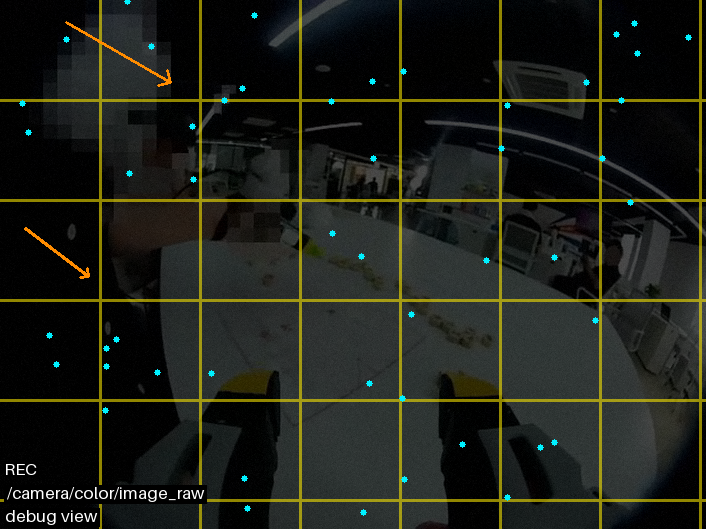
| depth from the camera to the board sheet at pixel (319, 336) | 12 inches |
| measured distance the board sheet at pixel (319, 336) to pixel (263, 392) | 9 inches |
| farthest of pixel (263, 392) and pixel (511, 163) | pixel (511, 163) |
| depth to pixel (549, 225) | 159 inches |
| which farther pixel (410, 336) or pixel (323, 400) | pixel (410, 336) |
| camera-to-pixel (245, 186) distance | 12 inches |
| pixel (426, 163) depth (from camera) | 191 inches |
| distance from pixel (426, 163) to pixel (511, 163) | 83 inches |
